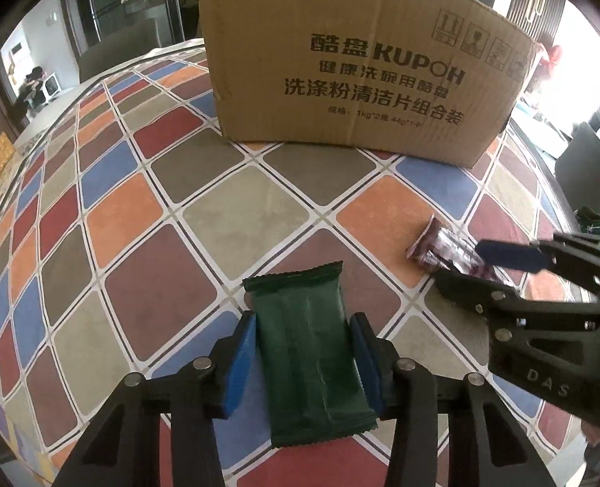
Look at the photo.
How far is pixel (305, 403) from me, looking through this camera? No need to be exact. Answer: 4 inches
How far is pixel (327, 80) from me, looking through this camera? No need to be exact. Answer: 5 inches
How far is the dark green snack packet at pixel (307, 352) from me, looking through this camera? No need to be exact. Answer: 4 inches
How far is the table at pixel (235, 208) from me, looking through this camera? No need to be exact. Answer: 6 inches
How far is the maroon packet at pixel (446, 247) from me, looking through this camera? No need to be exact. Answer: 5 inches
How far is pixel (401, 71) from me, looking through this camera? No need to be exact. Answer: 5 inches
